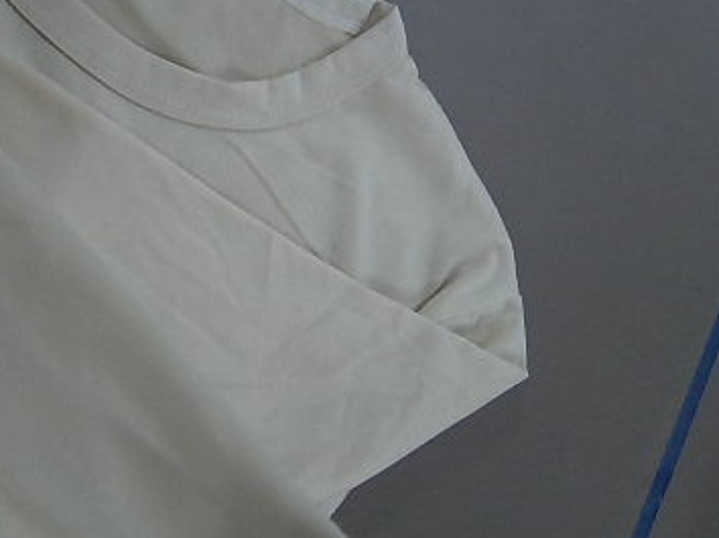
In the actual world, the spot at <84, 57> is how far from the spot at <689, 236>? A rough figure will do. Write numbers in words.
twelve inches
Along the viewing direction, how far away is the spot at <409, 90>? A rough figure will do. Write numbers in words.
fourteen inches
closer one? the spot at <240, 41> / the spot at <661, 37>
the spot at <240, 41>
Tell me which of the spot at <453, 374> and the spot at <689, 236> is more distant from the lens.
the spot at <689, 236>
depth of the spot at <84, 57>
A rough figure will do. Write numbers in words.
twelve inches
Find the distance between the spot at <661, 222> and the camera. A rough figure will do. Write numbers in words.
eighteen inches
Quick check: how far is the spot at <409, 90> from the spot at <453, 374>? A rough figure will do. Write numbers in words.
four inches
